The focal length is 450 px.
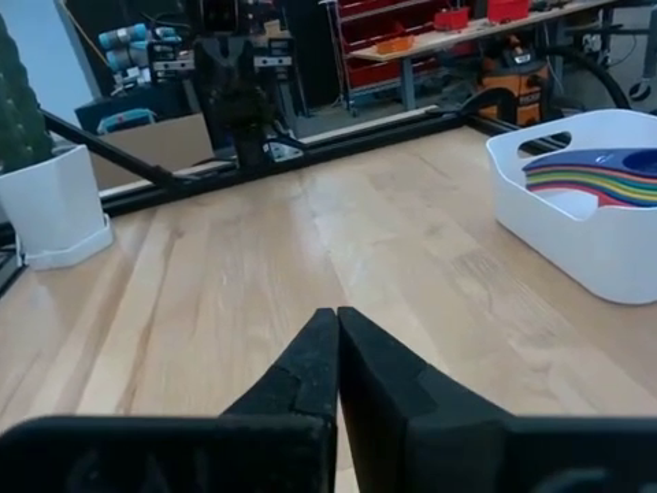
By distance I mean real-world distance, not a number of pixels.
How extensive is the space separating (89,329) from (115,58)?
2667mm

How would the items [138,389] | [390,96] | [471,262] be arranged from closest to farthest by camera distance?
[138,389], [471,262], [390,96]

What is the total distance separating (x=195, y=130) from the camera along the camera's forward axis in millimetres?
2481

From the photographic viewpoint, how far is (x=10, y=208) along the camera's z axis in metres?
0.530

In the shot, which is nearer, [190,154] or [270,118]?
[270,118]

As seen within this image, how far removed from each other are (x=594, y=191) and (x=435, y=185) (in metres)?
0.229

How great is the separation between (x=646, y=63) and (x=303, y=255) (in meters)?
3.767

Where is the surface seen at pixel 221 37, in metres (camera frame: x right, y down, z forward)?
(-0.133, -0.257, 0.538)

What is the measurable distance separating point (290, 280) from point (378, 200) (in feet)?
0.610

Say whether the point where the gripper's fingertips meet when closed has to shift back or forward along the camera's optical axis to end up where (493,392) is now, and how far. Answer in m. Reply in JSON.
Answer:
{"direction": "forward", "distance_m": 0.177}

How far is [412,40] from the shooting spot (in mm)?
3479

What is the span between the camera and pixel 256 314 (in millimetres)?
403

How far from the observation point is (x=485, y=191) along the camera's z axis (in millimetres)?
538

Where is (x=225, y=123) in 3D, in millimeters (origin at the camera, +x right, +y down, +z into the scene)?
(-164, -194, 691)

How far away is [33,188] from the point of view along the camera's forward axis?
0.522 metres

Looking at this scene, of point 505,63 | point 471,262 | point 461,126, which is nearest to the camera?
point 471,262

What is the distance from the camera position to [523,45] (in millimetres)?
3331

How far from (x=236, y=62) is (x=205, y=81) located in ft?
0.163

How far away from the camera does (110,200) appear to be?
74.0 centimetres

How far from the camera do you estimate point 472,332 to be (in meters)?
0.338

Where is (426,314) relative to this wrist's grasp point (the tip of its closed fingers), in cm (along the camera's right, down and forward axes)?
(7.7, 3.5, 25.4)

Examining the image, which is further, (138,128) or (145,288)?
(138,128)

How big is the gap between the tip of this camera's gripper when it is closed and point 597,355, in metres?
0.261

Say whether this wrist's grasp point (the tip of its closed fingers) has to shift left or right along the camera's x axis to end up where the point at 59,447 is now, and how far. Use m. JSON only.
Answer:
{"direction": "left", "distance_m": 0.022}

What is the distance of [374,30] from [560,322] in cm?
449.3

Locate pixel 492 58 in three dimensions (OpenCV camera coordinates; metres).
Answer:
(1.180, -1.370, 3.340)

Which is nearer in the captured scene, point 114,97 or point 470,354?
point 470,354
